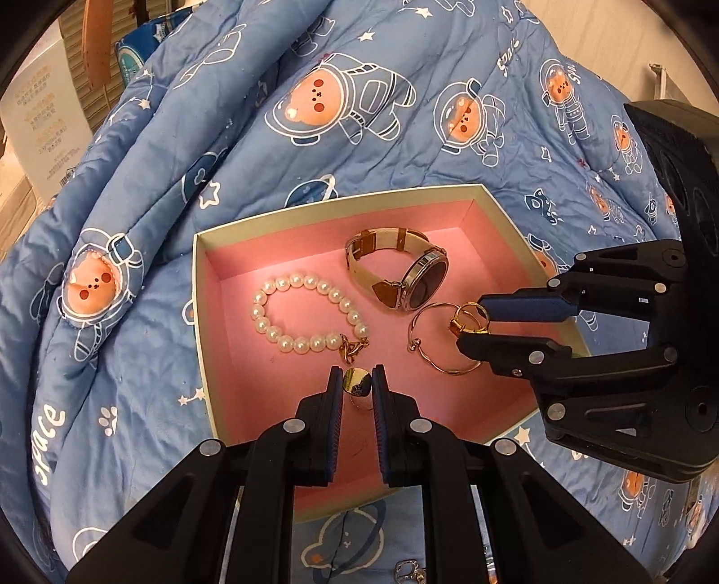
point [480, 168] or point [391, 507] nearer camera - Point [391, 507].
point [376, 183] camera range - 219 mm.
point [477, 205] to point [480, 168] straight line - 86 mm.
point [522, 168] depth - 255 mm.
